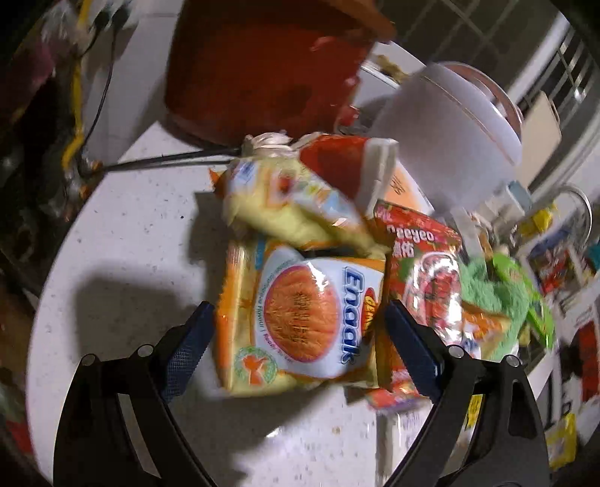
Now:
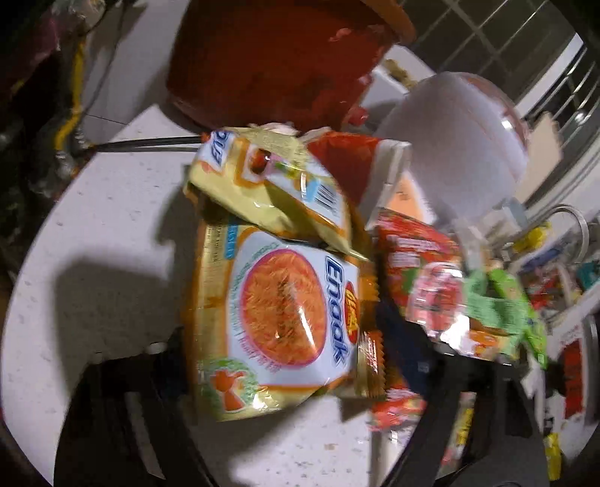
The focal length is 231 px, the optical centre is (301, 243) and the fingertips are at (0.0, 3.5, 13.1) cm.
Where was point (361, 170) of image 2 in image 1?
[352, 170]
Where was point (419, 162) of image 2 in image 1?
[413, 155]
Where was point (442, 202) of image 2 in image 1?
[439, 192]
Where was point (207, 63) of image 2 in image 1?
[200, 81]
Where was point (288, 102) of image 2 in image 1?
[279, 111]
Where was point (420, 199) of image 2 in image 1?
[416, 190]
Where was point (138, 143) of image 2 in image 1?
[146, 161]
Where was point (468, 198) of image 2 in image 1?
[464, 187]
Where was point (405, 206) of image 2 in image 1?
[402, 198]
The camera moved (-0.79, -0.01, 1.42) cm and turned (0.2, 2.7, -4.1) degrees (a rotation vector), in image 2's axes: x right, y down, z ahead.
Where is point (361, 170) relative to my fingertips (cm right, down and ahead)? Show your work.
In image 1: (352, 170)
Lens distortion: too large to triangulate
Estimated depth ~ 17.6 cm
Right of the camera ~ 4.8 cm
Down from the camera ~ -5.9 cm
From the fingertips = (right, down, depth) - fingertips = (4.8, -5.9, 17.6) - (0.0, 3.5, 13.1) = (4.8, -9.4, 4.5) cm
Between the fingers? no
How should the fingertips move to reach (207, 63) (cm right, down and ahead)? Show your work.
In image 1: (200, 81)
Lens distortion: too large to triangulate
Estimated depth ~ 13.6 cm
Right of the camera ~ -7.8 cm
Down from the camera ~ -15.0 cm
From the fingertips = (right, down, depth) - fingertips = (-7.8, -15.0, 13.6) - (0.0, 3.5, 13.1) = (-7.8, -18.5, 0.5) cm
Between the fingers? no
